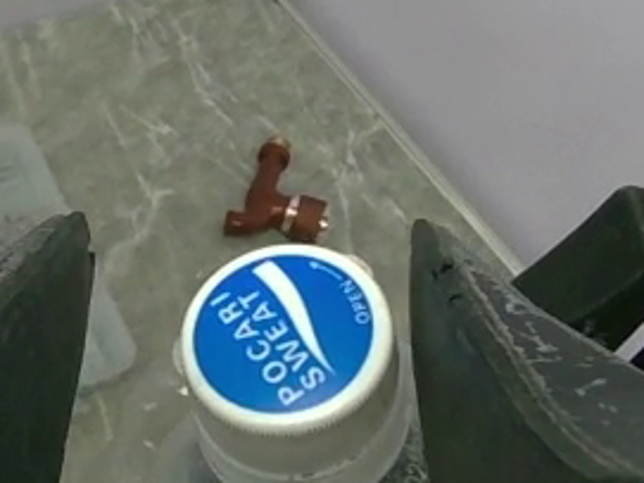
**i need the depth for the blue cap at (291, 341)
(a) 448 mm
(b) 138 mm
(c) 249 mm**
(b)

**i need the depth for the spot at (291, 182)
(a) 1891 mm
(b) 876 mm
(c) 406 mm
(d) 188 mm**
(b)

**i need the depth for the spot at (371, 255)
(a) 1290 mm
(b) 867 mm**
(b)

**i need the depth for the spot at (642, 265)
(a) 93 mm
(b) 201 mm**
(b)

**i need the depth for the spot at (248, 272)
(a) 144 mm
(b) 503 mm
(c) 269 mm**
(a)

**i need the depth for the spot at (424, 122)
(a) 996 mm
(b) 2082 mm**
(a)

